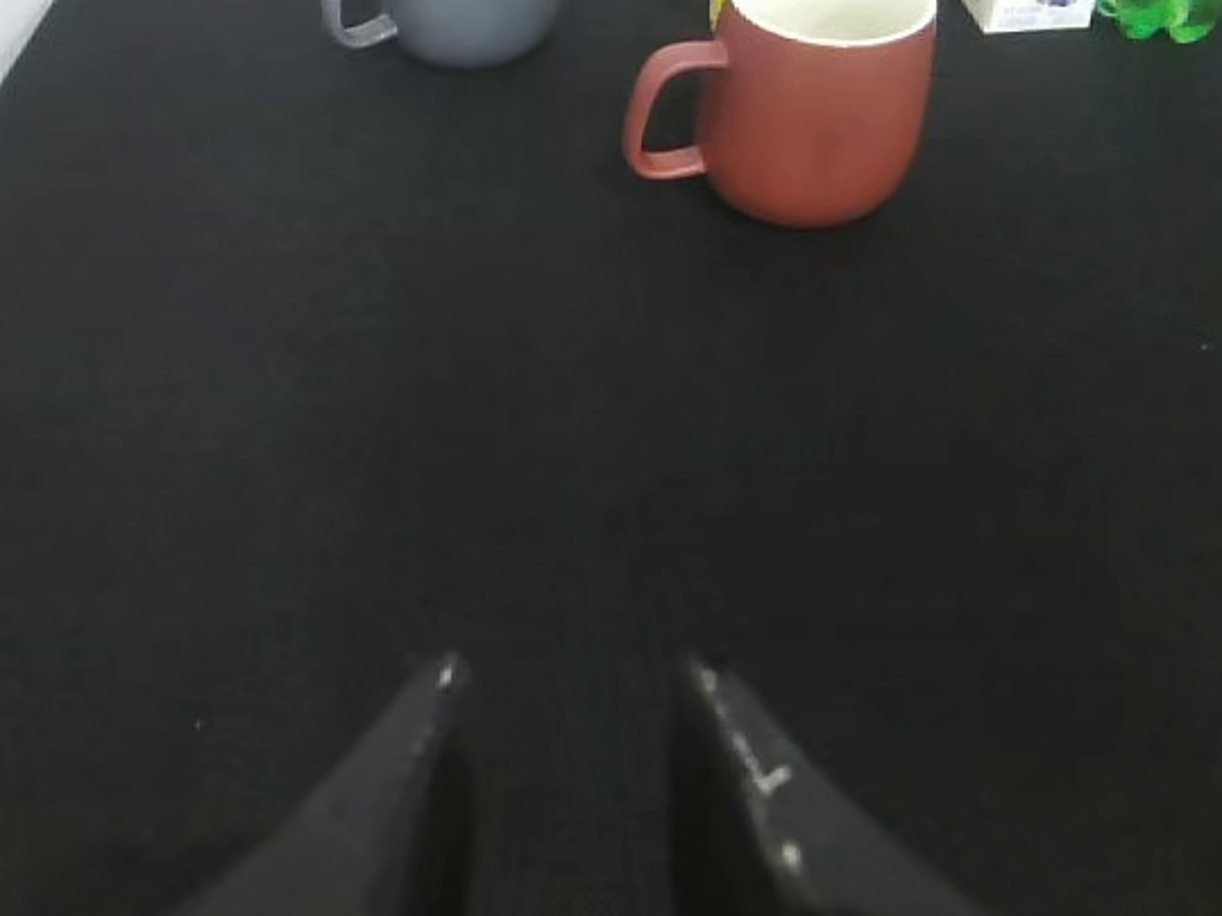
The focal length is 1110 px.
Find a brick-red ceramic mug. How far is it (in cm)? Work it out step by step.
Position in the image: (817, 82)
Edge pixels: (689, 41), (922, 122)
Apparent span = √((922 − 689)² + (122 − 41)²) = 247 px
True span ≈ 9.3 cm
Depth = focal length × true span / apparent span = 1110 × 9.3 / 247 = 41.8 cm
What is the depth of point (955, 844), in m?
0.275
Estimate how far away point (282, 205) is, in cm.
45.5
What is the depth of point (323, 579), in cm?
32.9
